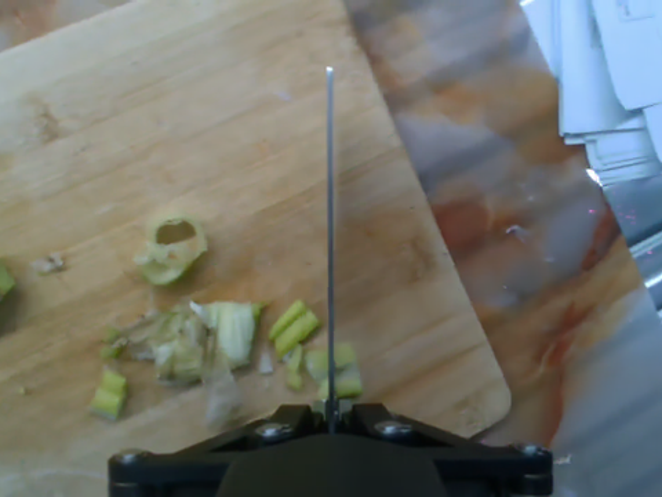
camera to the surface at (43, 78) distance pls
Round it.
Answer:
0.25 metres
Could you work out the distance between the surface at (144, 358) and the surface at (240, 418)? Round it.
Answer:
0.05 metres
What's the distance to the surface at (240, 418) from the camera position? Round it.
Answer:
0.27 metres
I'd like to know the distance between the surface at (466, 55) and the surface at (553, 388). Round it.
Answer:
0.17 metres
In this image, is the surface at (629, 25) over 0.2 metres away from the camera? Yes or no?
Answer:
Yes
